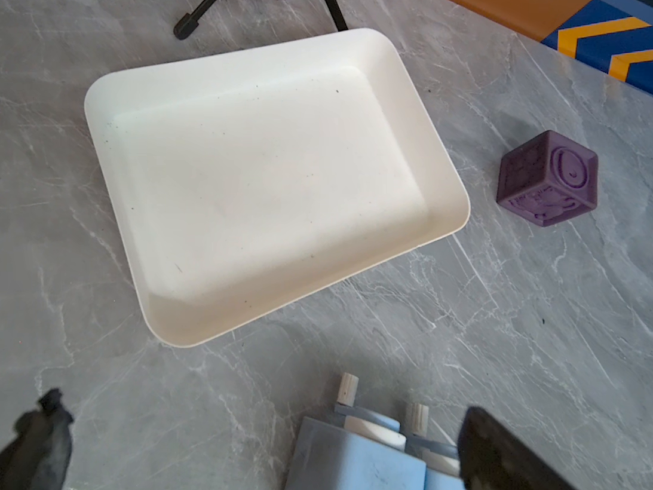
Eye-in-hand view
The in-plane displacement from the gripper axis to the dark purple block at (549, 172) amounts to 247mm to the right and 49mm down.
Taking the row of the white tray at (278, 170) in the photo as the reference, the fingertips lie below it.
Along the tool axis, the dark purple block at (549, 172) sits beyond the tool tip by 265mm.
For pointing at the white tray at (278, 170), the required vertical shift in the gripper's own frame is down.
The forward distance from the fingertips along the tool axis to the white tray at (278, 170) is 256mm.
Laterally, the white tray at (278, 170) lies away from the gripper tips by 7mm to the right.
